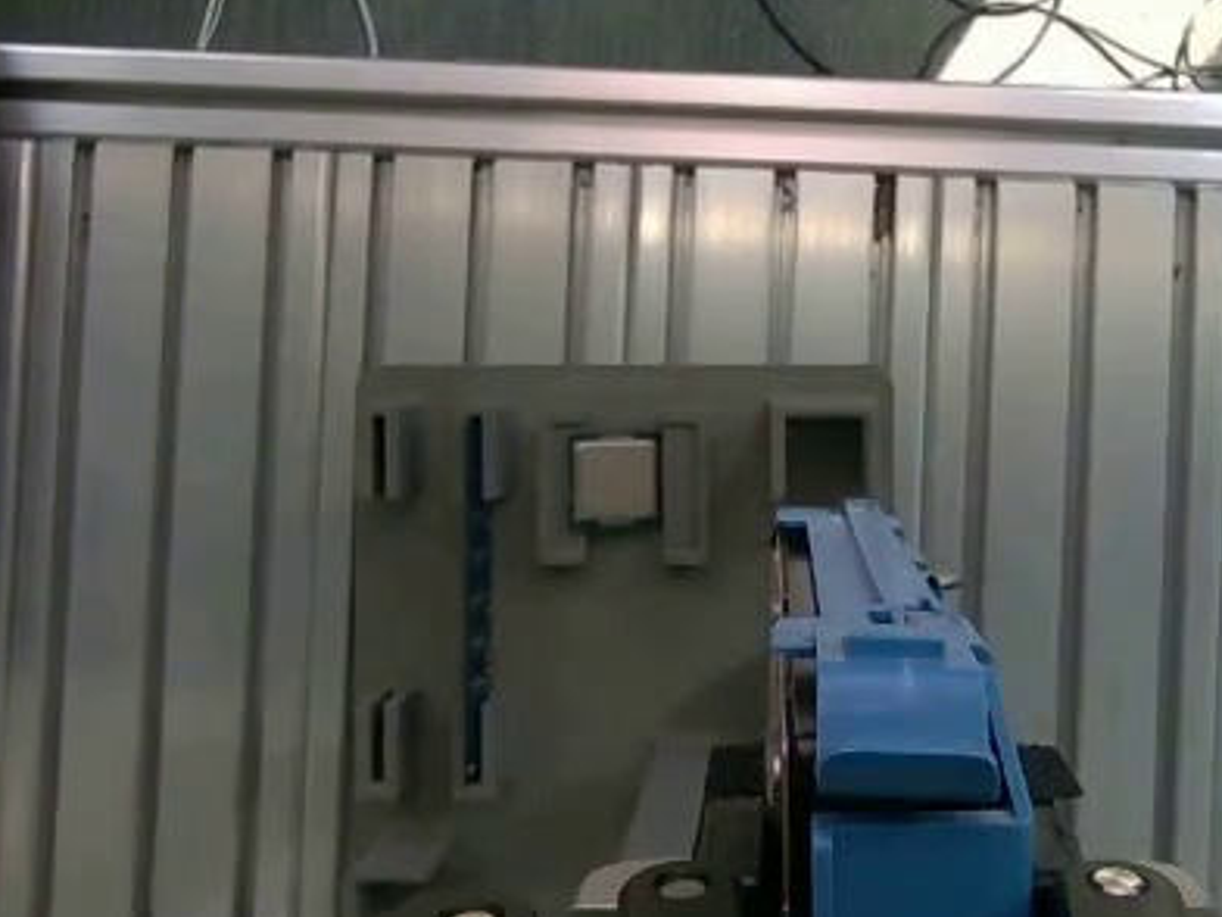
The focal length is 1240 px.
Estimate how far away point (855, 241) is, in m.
0.491
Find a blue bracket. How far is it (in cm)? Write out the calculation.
Location: (924, 809)
Edges: (817, 793), (1021, 772)
Apparent size = √((1021 − 817)² + (793 − 772)²) = 205 px
Actual size ≈ 2.1 cm
Depth = focal length × actual size / apparent size = 1240 × 2.1 / 205 = 12.7 cm
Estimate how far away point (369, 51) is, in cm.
133.3
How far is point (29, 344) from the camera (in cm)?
48.7
